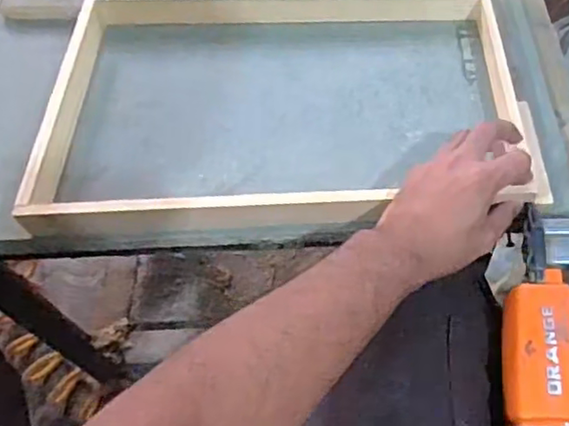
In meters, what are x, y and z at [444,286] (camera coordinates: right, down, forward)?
(0.114, 0.052, 0.416)

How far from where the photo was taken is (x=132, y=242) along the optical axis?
1.681 ft

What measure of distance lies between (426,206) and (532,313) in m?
0.103

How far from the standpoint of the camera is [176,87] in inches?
22.57

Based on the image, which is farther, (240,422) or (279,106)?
(279,106)

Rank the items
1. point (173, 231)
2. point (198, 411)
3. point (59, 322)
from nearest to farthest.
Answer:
point (198, 411)
point (173, 231)
point (59, 322)

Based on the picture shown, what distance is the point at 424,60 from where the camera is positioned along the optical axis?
56.1cm

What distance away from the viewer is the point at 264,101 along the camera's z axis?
55.3 cm

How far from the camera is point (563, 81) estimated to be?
0.550m

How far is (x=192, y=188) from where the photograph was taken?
20.22 inches

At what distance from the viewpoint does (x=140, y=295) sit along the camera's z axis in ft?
3.238

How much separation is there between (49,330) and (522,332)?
58.2 centimetres

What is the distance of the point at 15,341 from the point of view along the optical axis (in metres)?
0.946

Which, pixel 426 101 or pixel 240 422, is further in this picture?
pixel 426 101

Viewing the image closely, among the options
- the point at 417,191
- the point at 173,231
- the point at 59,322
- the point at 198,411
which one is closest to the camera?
the point at 198,411

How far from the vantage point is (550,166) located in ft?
1.554

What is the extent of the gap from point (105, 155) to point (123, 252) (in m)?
0.082

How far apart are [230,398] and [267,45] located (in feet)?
1.317

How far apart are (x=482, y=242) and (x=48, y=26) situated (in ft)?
1.579

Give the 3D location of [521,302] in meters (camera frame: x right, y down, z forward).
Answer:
(0.163, 0.062, 0.395)

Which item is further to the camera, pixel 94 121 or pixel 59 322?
pixel 59 322

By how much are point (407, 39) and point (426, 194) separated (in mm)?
245

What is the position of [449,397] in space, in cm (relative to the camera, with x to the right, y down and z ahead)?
(11.0, 12.2, 39.5)
